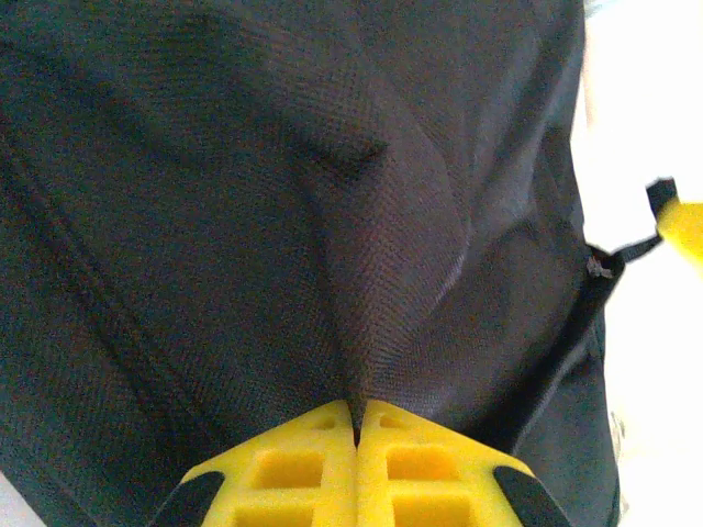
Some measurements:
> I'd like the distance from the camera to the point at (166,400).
It's roughly 9.2 cm from the lens.
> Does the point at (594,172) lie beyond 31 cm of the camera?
yes
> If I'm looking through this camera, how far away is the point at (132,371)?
It's 9.0 cm away.
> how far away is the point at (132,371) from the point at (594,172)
It's about 67.5 cm.
